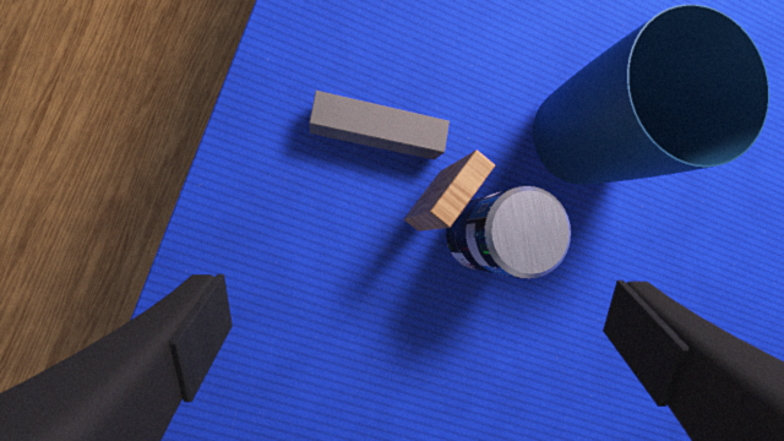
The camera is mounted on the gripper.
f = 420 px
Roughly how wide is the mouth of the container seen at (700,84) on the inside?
approximately 12.3 centimeters
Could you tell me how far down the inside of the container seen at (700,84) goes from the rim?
approximately 14.9 centimeters
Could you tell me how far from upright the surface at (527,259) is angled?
approximately 90°
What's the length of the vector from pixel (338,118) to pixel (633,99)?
approximately 31.5 centimeters
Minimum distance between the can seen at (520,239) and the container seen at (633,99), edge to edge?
approximately 6.3 centimeters
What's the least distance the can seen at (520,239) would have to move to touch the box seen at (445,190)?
approximately 1.6 centimeters
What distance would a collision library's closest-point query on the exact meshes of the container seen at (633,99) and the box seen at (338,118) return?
approximately 10.2 centimeters
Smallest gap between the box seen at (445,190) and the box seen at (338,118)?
approximately 1.3 centimeters
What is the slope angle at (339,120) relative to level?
approximately 0°
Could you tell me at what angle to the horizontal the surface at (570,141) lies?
approximately 87°
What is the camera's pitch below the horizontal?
approximately 80°
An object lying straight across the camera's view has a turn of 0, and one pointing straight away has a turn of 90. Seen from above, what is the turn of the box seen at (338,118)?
approximately 10°
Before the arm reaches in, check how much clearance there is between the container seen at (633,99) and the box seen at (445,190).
approximately 9.4 centimeters
